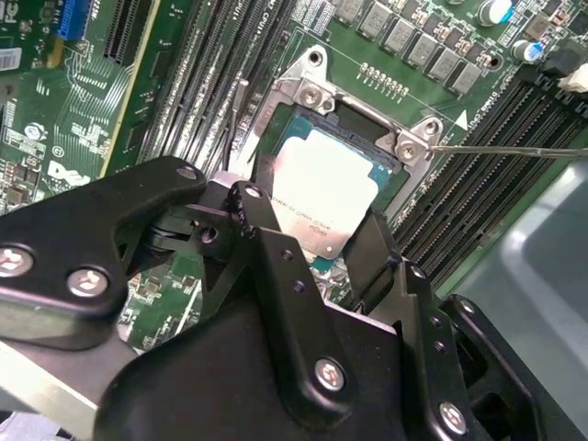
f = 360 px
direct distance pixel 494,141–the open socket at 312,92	3 in
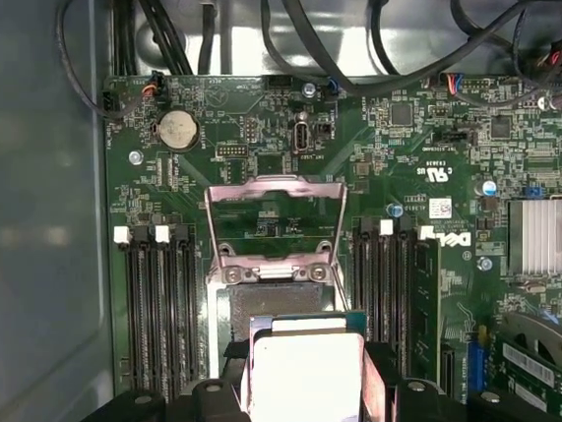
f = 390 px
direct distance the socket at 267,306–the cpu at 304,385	3 in
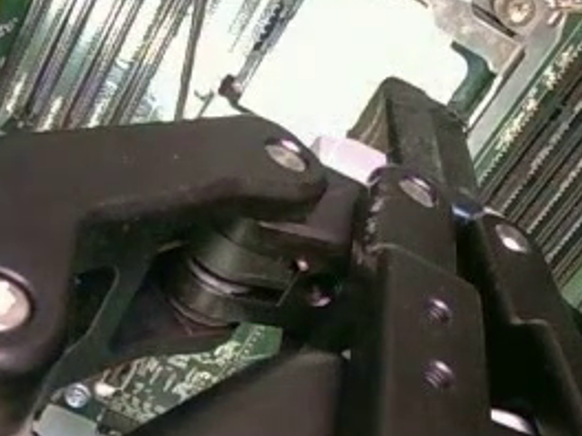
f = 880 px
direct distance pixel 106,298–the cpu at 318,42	5 in
